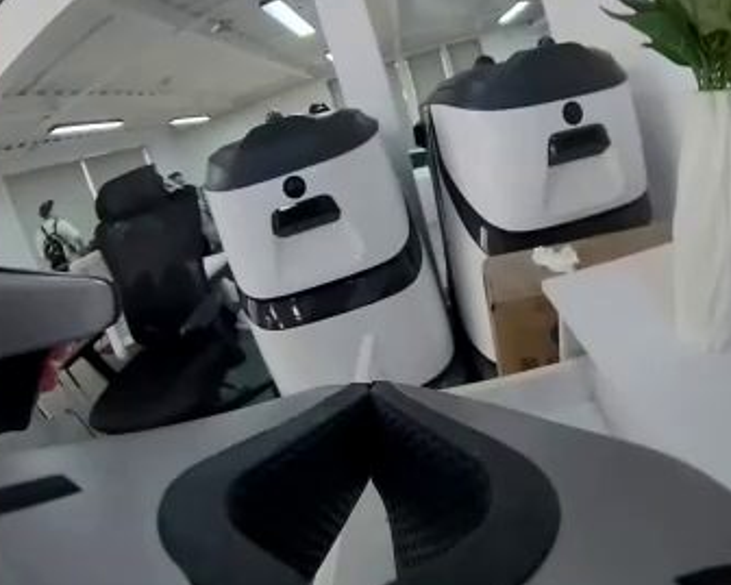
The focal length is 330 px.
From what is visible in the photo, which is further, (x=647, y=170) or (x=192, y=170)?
(x=192, y=170)

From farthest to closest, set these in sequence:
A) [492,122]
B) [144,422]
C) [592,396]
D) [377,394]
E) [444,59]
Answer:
1. [444,59]
2. [144,422]
3. [492,122]
4. [592,396]
5. [377,394]

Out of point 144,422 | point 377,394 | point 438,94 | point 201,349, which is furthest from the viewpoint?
point 201,349

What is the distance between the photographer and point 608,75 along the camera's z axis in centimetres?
54.2

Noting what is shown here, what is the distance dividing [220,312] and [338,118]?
2.488 feet

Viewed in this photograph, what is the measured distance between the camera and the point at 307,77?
399.6cm

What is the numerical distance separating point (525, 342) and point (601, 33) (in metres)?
1.04

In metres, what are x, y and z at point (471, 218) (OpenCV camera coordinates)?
(0.270, -0.183, 0.801)

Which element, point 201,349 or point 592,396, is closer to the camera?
point 592,396

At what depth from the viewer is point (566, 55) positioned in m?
0.53

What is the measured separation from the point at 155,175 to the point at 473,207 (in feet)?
3.77

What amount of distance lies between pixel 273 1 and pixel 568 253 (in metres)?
2.79

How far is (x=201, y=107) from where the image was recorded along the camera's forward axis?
12.883ft

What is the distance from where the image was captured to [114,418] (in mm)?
932

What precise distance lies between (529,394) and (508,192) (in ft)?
1.49

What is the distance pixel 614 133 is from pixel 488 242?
16.08 inches

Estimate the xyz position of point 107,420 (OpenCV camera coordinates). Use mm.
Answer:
(-826, 450, 926)

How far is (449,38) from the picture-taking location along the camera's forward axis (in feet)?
12.68

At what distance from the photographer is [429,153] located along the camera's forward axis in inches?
37.71

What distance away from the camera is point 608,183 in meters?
0.65

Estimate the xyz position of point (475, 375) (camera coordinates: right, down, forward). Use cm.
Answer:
(35.2, 27.6, 105.5)

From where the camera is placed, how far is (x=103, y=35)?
176.1 cm

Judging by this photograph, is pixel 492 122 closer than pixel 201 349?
Yes
